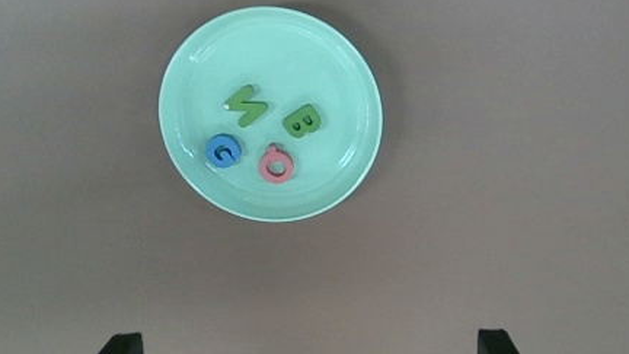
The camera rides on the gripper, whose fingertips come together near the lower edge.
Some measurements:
the green plate located at (297,63) distance along gripper axis - 353 millimetres
planar fingertip move to the green plate located at (297,63) - left 31 millimetres and up 83 millimetres
